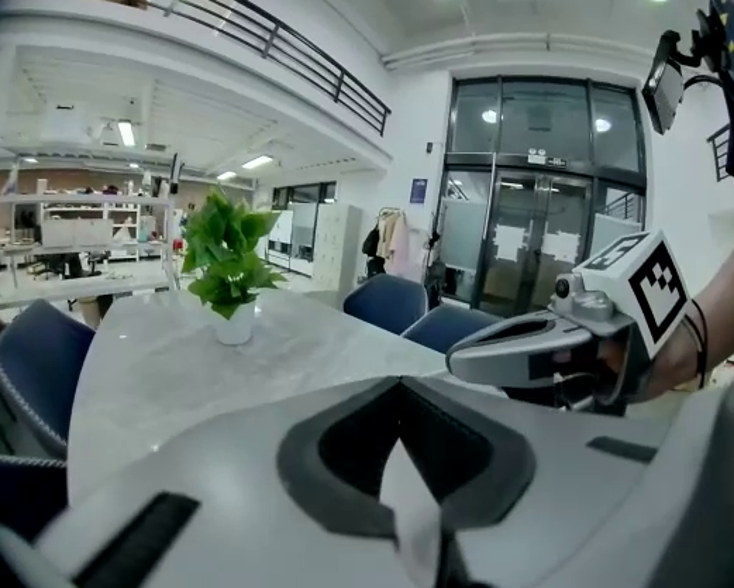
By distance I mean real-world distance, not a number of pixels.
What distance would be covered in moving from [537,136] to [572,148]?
63.6cm

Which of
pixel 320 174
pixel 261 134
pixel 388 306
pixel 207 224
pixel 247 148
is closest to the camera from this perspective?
pixel 207 224

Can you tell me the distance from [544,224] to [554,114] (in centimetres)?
205.0

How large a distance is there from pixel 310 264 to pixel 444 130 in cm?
439.7

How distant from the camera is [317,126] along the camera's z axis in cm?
238.0

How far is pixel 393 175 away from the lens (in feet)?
12.07

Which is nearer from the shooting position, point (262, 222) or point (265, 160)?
point (262, 222)

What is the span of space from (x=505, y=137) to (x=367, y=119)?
2.55 metres

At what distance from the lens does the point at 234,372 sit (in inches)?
14.46

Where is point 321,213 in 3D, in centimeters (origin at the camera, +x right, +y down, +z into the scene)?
(-99.1, -169.5, 433.7)

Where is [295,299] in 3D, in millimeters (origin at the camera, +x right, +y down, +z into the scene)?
(-266, 23, 783)

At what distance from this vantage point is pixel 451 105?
2.93 metres

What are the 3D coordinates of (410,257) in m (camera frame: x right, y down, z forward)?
(0.755, -0.639, 3.596)

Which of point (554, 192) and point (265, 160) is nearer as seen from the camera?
point (554, 192)

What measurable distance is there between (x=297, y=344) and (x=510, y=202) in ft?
12.28

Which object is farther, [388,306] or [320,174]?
[320,174]

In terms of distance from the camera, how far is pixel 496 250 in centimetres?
307.9

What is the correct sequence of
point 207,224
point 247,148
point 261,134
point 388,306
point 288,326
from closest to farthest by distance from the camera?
point 207,224
point 288,326
point 388,306
point 261,134
point 247,148

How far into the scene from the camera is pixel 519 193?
267.5 cm

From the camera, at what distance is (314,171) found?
4951 mm

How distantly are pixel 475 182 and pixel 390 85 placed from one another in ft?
9.79

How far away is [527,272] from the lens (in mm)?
2823

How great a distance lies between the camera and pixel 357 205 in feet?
14.12
